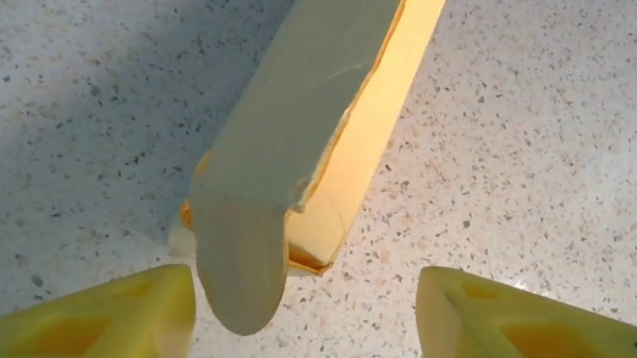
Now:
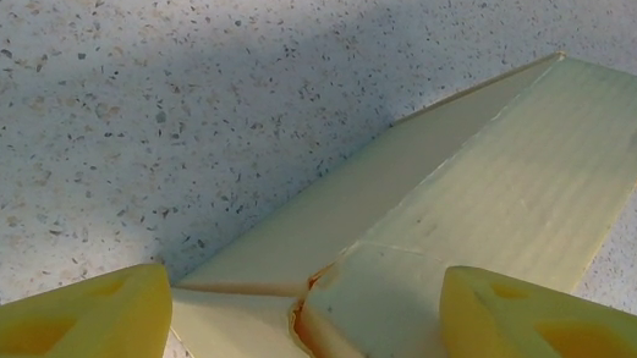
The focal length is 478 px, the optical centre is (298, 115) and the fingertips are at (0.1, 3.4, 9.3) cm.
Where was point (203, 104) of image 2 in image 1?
[125, 62]
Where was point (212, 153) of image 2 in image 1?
[152, 95]
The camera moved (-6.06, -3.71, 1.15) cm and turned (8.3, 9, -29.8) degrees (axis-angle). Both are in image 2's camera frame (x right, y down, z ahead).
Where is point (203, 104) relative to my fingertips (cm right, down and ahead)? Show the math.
In image 1: (125, 62)
Lens distortion: small
Corrected for the turn = (125, 62) rotated by (-8.3, -9, 29.8) degrees = (77, 25)
Parallax in x = 77 - 203 = -126 px
Pixels from centre = 77 - 298 = -221 px
Depth = (focal length * move right - pixels from centre * move ahead) / parallax = (478 * (-6.06) - (-221) * 1.15) / (-126) = (-2896.68 - (-254.15)) / (-126) = -2642.53 / (-126) = 21.0 cm
Right of the camera = (x - centre x) * depth / focal length = (203 - 298) * 21.0 / 478 = -4.2 cm
Down from the camera = (y - centre y) * depth / focal length = (104 - 115) * 21.0 / 478 = -0.5 cm
Offset = (right, down, depth) - fingertips = (-4.2, -0.5, 21.0) - (0.1, 3.4, 9.3) = (-4.3, -3.9, 11.7) cm
Between the fingers? no
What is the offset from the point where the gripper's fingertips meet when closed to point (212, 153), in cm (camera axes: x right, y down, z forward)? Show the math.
In image 1: (152, 95)
Lens distortion: small
Corrected for the turn = (152, 95) rotated by (-8.3, -9, 29.8) degrees = (83, 69)
Parallax in x = 83 - 212 = -129 px
Pixels from centre = 83 - 298 = -215 px
Depth = (focal length * move right - pixels from centre * move ahead) / parallax = (478 * (-6.06) - (-215) * 1.15) / (-129) = (-2896.68 - (-247.25)) / (-129) = -2649.43 / (-129) = 20.5 cm
Right of the camera = (x - centre x) * depth / focal length = (212 - 298) * 20.5 / 478 = -3.7 cm
Down from the camera = (y - centre y) * depth / focal length = (153 - 115) * 20.5 / 478 = 1.6 cm
Offset = (right, down, depth) - fingertips = (-3.7, 1.6, 20.5) - (0.1, 3.4, 9.3) = (-3.8, -1.8, 11.2) cm
Between the fingers? no
